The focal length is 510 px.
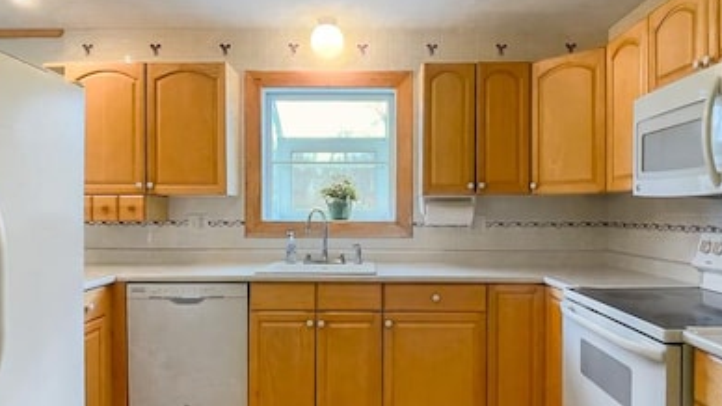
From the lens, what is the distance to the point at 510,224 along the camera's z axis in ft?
10.1

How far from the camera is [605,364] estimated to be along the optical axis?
69.6 inches

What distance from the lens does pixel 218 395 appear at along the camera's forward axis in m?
2.51

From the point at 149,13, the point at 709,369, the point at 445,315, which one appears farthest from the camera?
the point at 149,13

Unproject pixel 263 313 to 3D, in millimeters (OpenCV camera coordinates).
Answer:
(-478, 548, 2510)

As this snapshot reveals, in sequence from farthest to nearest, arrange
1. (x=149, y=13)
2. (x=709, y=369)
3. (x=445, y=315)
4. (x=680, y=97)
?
(x=149, y=13)
(x=445, y=315)
(x=680, y=97)
(x=709, y=369)

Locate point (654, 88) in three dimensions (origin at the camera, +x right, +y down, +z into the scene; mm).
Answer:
(1215, -471, 2116)

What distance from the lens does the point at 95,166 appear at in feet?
9.32

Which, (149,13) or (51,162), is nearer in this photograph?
(51,162)

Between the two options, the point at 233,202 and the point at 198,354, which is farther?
the point at 233,202

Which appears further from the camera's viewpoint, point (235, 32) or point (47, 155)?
point (235, 32)

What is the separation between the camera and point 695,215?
2309 millimetres

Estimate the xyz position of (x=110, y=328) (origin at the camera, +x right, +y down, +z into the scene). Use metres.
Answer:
(-1.22, 0.62, 2.51)

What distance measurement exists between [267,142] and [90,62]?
1077mm

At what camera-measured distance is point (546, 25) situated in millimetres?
3025

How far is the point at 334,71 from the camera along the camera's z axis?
312cm

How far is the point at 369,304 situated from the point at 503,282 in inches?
26.3

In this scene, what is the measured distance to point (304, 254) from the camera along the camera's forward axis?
122 inches

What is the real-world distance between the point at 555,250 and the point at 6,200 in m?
2.74

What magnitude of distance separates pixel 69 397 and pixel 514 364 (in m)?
1.89

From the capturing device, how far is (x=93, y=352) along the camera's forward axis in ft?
7.71

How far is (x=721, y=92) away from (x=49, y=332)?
220 centimetres

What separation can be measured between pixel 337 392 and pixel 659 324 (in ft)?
5.02
